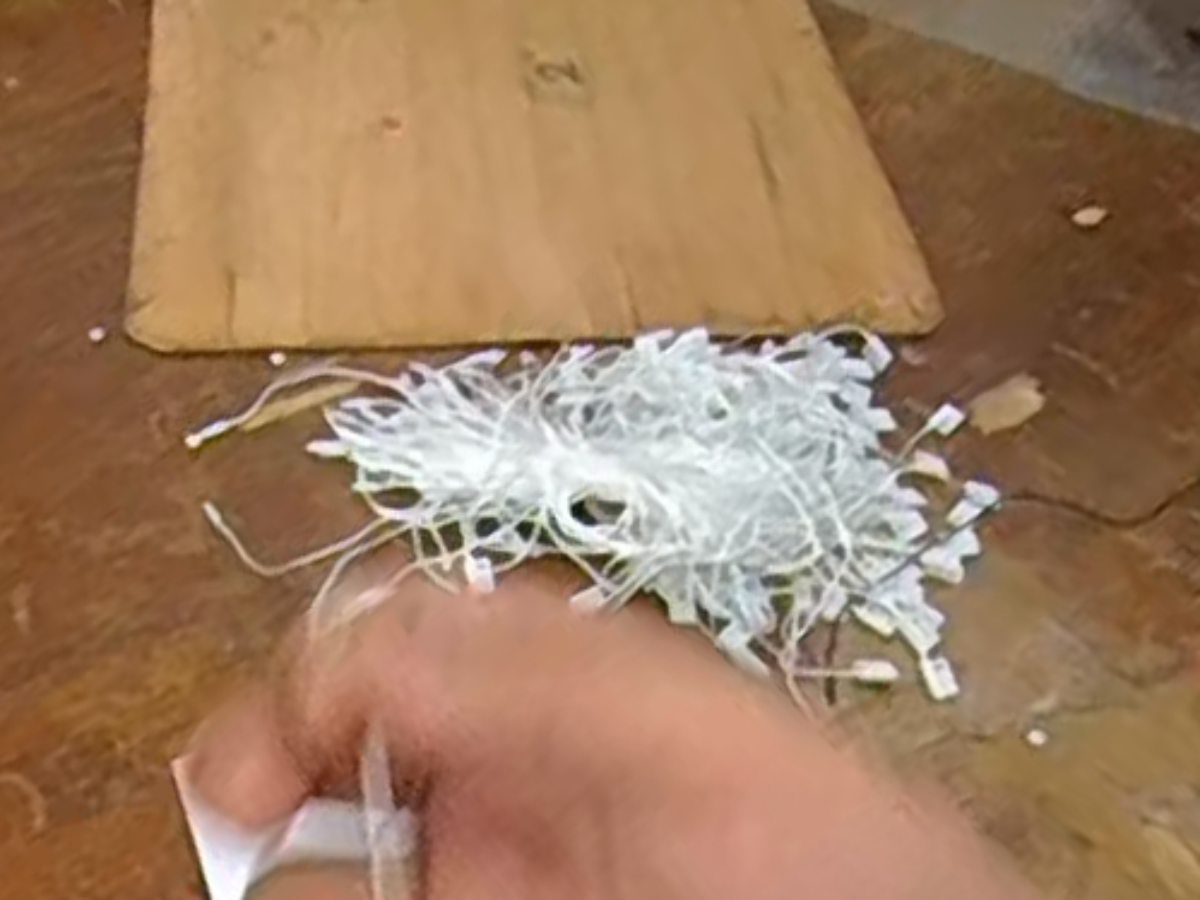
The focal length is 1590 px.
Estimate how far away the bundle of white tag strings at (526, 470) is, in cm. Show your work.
Edges: (190, 433), (961, 575)
Actual span ~ 21.1 cm
Span in pixels = sqrt((961 - 190)**2 + (575 - 433)**2) = 784 px
Distance from the camera = focal length * actual span / span in pixels = 1590 * 21.1 / 784 = 42.8 cm
